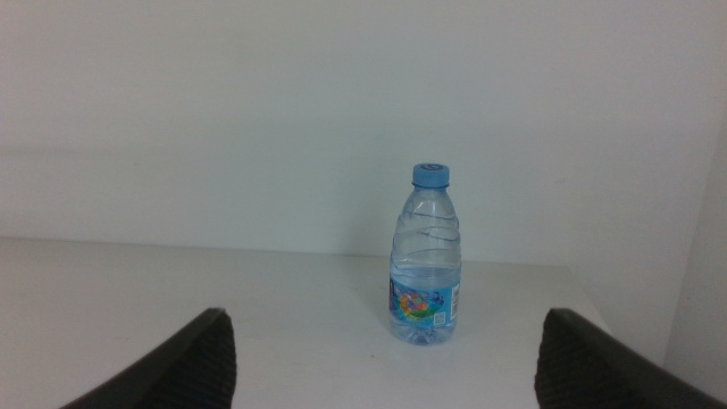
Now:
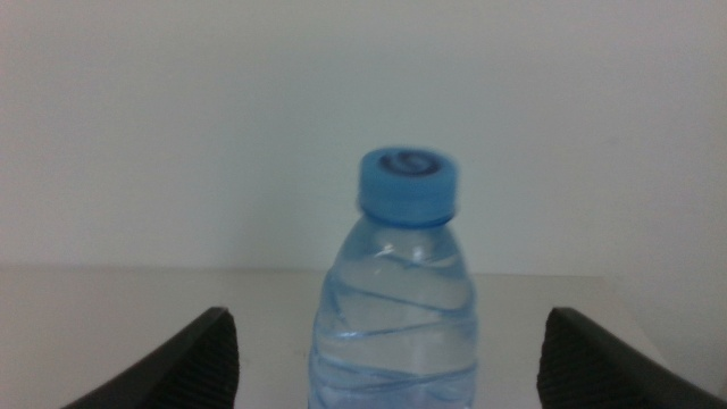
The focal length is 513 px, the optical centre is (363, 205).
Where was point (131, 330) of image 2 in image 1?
[298, 277]
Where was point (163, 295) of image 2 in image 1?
[311, 265]
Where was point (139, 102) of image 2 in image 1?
[306, 160]
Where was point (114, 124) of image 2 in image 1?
[292, 171]
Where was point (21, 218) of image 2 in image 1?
[236, 223]
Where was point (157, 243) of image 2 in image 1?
[306, 239]
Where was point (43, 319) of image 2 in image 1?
[252, 271]
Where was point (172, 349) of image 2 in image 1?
on the gripper
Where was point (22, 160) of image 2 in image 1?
[242, 190]
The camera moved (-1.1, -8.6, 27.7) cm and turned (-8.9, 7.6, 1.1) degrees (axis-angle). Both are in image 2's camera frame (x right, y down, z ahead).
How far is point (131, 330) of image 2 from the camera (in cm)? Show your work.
Match in image 1: (298, 277)
Lens distortion: small
Without the rotation = (298, 277) rotated by (8.9, -7.6, -1.1) degrees = (229, 199)
Disparity in y = 199 − 330 = -131 px
Pixels from centre = 199 − 205 = -6 px
Depth = (focal length × move down − pixels from centre × move ahead) / disparity = (513 × (-8.6) − (-6) × 27.7) / (-131) = (-4411.8 − (-166.2)) / (-131) = -4245.6 / (-131) = 32.4 cm
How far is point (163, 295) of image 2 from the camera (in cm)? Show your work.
Match in image 1: (311, 265)
Lens distortion: small
Without the rotation = (311, 265) rotated by (8.9, -7.6, -1.1) degrees = (242, 187)
Disparity in y = 187 − 295 = -108 px
Pixels from centre = 187 − 205 = -18 px
Depth = (focal length × move down − pixels from centre × move ahead) / disparity = (513 × (-8.6) − (-18) × 27.7) / (-108) = (-4411.8 − (-498.6)) / (-108) = -3913.2 / (-108) = 36.2 cm
